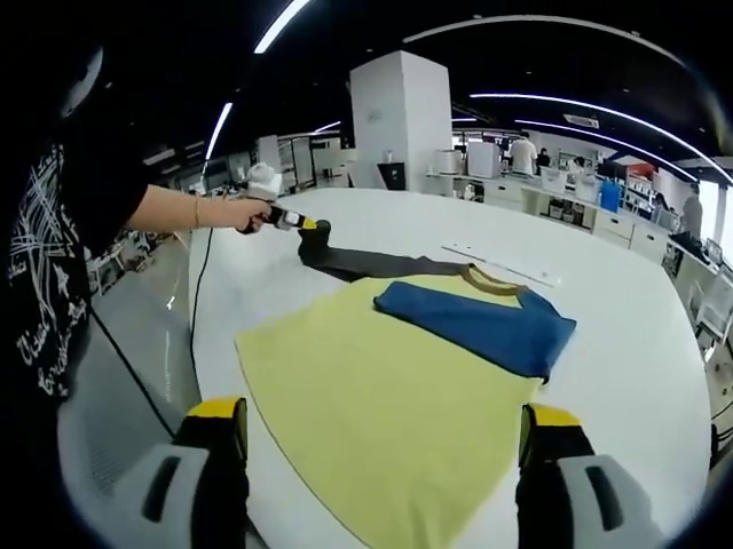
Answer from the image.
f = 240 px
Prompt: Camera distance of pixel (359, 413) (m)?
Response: About 0.224 m.

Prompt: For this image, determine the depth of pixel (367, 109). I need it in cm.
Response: About 257.5 cm.

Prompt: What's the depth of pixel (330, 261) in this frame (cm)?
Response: About 53.8 cm.

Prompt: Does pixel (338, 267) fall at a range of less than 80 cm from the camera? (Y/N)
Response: Y.

